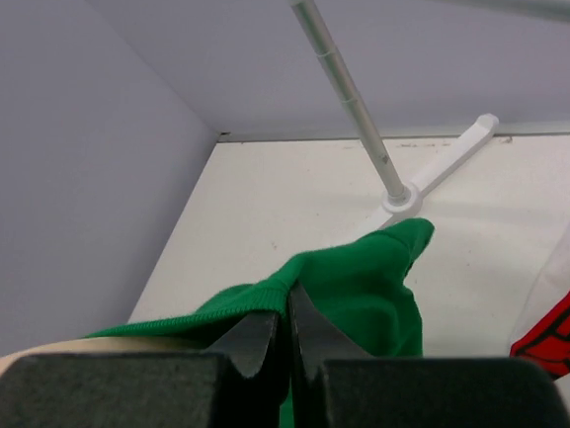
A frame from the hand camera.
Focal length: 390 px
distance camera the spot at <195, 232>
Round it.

The depth is 87 cm.

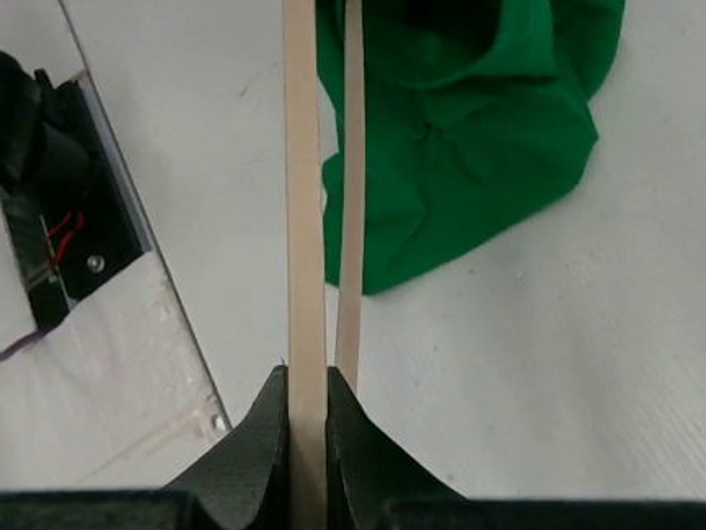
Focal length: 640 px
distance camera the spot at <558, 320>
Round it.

The depth is 37 cm.

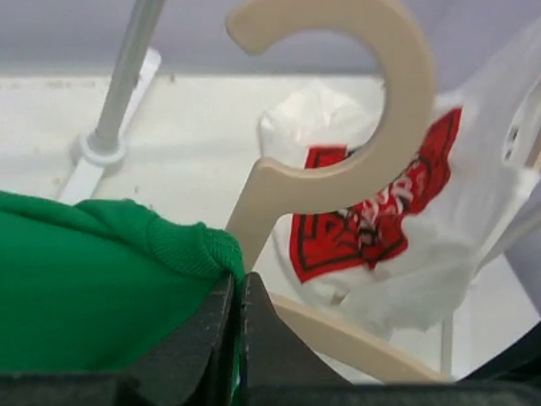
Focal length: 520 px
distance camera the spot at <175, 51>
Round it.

The depth is 76 cm.

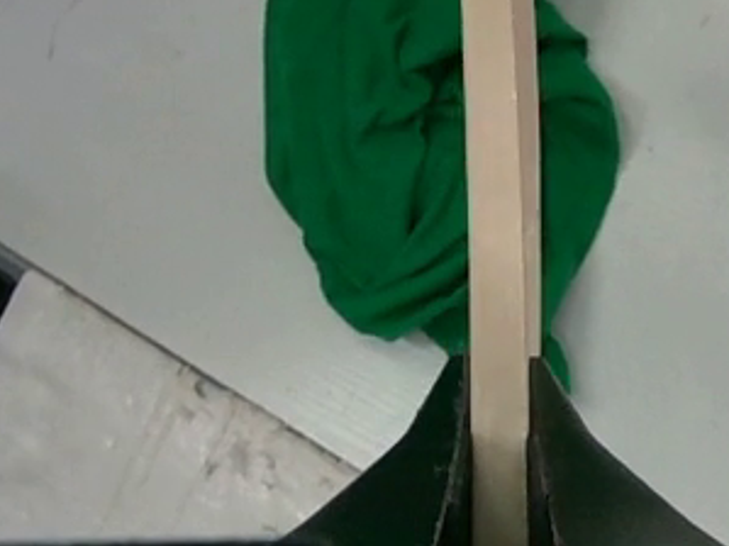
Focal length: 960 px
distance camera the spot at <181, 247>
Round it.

The depth is 55 cm.

